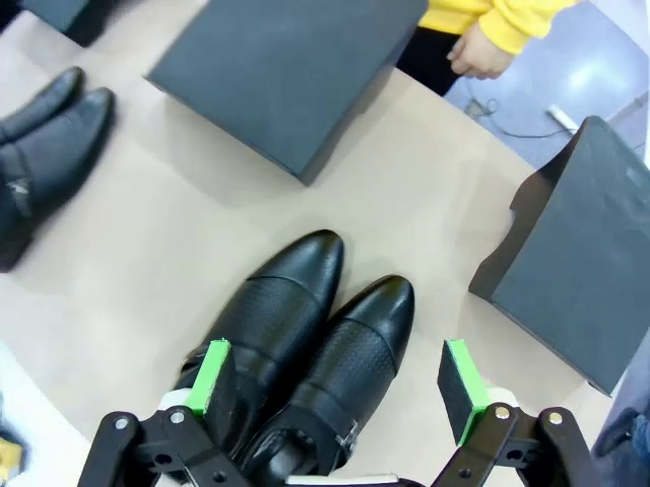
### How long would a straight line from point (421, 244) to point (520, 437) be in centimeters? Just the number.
30.6

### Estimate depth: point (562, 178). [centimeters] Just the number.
30.7

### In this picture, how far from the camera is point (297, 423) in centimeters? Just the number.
24.3

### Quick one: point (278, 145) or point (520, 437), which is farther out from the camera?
point (278, 145)

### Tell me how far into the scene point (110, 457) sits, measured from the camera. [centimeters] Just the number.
7.3

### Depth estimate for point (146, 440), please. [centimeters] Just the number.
8.6

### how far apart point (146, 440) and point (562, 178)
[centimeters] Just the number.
38.2

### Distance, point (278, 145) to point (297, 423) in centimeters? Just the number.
23.6

